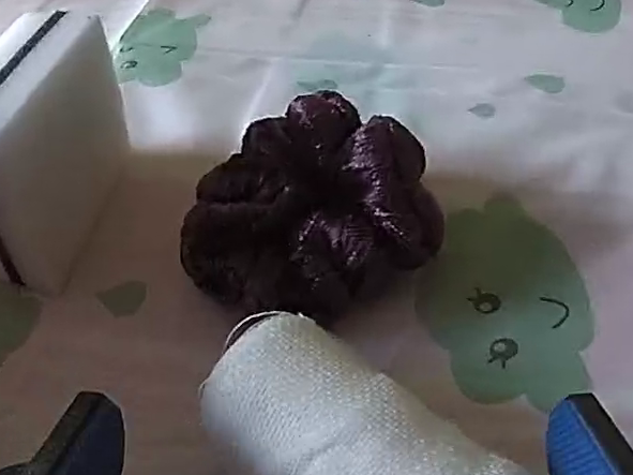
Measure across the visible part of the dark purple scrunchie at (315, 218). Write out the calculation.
Actual size ≈ 6.4 cm
Edge pixels: (200, 289), (417, 138)
Size in pixels = sqrt((417 - 200)^2 + (289 - 138)^2) = 264 px
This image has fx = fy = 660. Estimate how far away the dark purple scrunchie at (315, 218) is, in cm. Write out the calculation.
Depth = focal length * actual size / size in pixels = 660 * 6.4 / 264 = 16.0 cm
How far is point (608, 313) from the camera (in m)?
0.15
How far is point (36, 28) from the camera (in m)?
0.16
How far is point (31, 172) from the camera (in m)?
0.15
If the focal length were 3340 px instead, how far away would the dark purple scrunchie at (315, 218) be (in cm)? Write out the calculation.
Depth = focal length * actual size / size in pixels = 3340 * 6.4 / 264 = 81.0 cm
